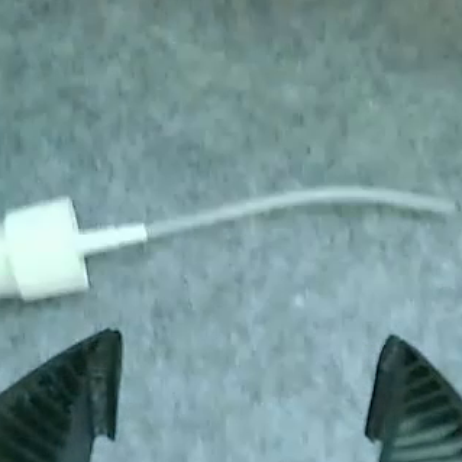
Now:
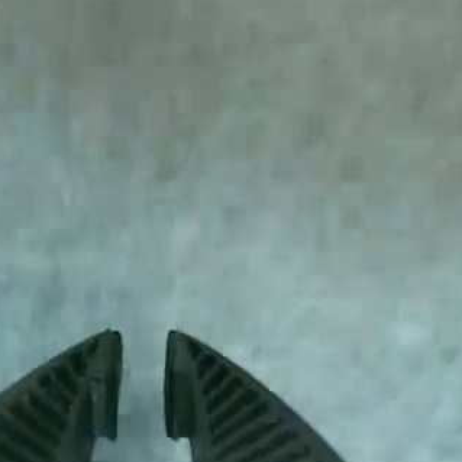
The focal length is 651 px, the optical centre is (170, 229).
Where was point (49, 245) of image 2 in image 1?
[20, 19]
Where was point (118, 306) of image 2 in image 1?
[75, 66]
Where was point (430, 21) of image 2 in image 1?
out of view
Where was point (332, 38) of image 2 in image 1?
out of view
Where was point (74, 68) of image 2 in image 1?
out of view
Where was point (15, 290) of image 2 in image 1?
out of view
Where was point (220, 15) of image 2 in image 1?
out of view
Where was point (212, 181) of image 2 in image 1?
out of view
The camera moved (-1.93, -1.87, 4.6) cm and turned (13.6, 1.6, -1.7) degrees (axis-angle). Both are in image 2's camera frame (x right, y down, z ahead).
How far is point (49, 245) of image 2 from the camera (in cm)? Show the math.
Same point in image 1: (20, 19)
Lens distortion: small
Without the rotation = (20, 19) rotated by (-13.6, -1.6, 1.7) degrees = (12, 175)
Parallax in y = 175 - 245 = -70 px
Pixels from centre = 175 - 229 = -54 px
Depth = (focal length * move down - pixels from centre * move ahead) / parallax = (651 * (-1.87) - (-54) * 4.6) / (-70) = (-1217.37 - (-248.4)) / (-70) = -968.97 / (-70) = 13.8 cm
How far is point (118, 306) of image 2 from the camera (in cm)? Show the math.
Same point in image 1: (75, 66)
Lens distortion: small
Without the rotation = (75, 66) rotated by (-13.6, -1.6, 1.7) degrees = (62, 221)
Parallax in y = 221 - 306 = -85 px
Pixels from centre = 221 - 229 = -8 px
Depth = (focal length * move down - pixels from centre * move ahead) / parallax = (651 * (-1.87) - (-8) * 4.6) / (-85) = (-1217.37 - (-36.8)) / (-85) = -1180.57 / (-85) = 13.9 cm
